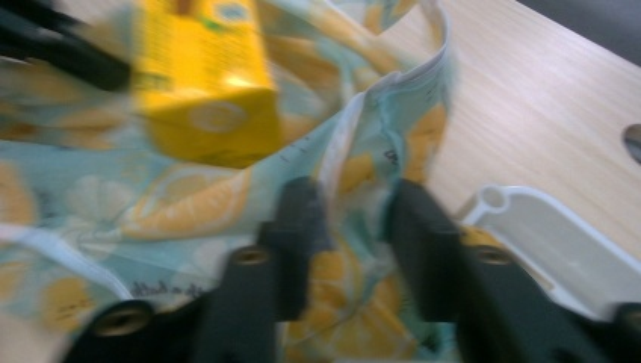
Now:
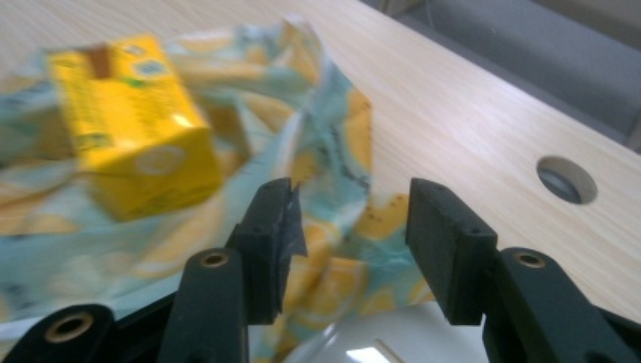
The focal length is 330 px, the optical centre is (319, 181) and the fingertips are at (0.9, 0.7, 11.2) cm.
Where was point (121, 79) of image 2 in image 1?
[199, 19]
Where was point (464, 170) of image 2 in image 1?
[539, 137]
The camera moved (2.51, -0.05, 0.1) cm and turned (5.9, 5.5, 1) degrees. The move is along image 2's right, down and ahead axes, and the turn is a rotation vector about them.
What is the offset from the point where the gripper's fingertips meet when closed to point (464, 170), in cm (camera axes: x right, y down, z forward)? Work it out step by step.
In image 1: (539, 137)
Lens distortion: small
Without the rotation = (539, 137) rotated by (-5.9, -5.5, -1) degrees = (494, 169)
Shift in x = 494 - 464 = 30 px
Pixels from centre = 494 - 319 = 175 px
Depth = (focal length × move right - pixels from centre × move ahead) / shift = (330 × 2.51 - 175 × 0.1) / 30 = (828.3 - 17.5) / 30 = 810.8 / 30 = 27.0 cm
Right of the camera = (x - centre x) × depth / focal length = (464 - 319) × 27.0 / 330 = 11.9 cm
Down from the camera = (y - centre y) × depth / focal length = (170 - 181) × 27.0 / 330 = -0.9 cm
Offset = (right, down, depth) - fingertips = (11.9, -0.9, 27.0) - (0.9, 0.7, 11.2) = (11.0, -1.6, 15.8) cm
Between the fingers? no
